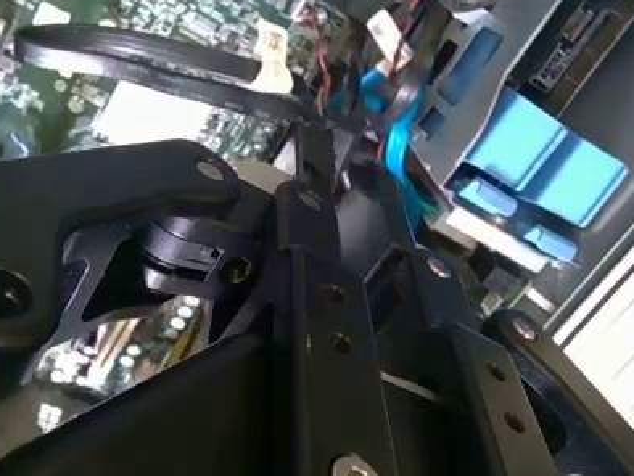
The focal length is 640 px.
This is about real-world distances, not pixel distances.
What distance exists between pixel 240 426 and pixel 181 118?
0.26 metres

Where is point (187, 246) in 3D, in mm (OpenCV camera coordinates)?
(-21, 1, 103)

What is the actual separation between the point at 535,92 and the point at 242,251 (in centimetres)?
13.5

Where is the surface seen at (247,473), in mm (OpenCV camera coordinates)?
(-8, 25, 69)

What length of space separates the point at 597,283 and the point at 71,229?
192mm

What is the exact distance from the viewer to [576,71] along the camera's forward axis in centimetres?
20.0

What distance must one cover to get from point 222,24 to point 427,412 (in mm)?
255

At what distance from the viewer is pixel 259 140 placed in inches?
13.11

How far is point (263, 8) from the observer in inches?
11.83

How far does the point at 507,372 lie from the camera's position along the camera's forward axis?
0.09 meters

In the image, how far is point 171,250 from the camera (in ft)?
0.34

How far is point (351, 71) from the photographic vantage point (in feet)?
0.87

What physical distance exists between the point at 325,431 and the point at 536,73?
163mm

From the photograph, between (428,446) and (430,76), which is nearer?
(428,446)

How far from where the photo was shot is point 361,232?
0.444ft

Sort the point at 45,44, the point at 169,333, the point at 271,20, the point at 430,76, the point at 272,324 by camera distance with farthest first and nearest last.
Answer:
1. the point at 169,333
2. the point at 271,20
3. the point at 430,76
4. the point at 45,44
5. the point at 272,324

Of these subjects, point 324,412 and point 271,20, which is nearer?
point 324,412

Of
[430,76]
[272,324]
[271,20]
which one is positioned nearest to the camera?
[272,324]

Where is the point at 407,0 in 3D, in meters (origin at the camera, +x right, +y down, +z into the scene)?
(0.038, -0.099, 0.260)

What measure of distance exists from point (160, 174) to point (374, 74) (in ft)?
0.56

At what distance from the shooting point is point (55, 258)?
76 millimetres

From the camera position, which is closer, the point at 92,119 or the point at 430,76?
the point at 430,76

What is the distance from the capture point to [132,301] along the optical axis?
100mm
